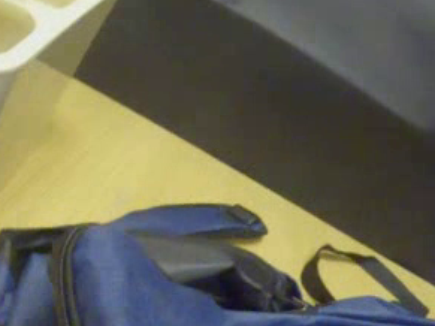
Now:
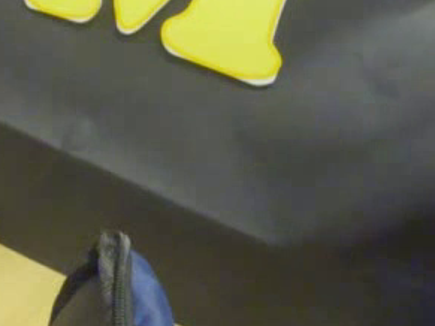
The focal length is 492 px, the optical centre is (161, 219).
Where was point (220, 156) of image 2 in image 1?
[381, 39]
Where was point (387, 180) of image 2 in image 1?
out of view
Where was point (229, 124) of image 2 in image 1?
[392, 9]
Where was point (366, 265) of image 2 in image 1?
out of view
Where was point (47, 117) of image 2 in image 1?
out of view
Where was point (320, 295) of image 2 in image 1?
out of view
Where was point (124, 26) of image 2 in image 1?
out of view
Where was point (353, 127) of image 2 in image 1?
out of view
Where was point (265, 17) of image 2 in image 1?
out of view
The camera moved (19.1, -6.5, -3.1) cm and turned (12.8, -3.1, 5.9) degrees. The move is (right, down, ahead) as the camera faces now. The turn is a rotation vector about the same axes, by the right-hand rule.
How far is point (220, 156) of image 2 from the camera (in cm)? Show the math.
In image 1: (381, 39)
Lens distortion: too large to triangulate
Estimated depth ~ 54.9 cm
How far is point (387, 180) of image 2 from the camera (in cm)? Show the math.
In image 1: out of view, so can't triangulate
Estimated depth ~ 50.1 cm
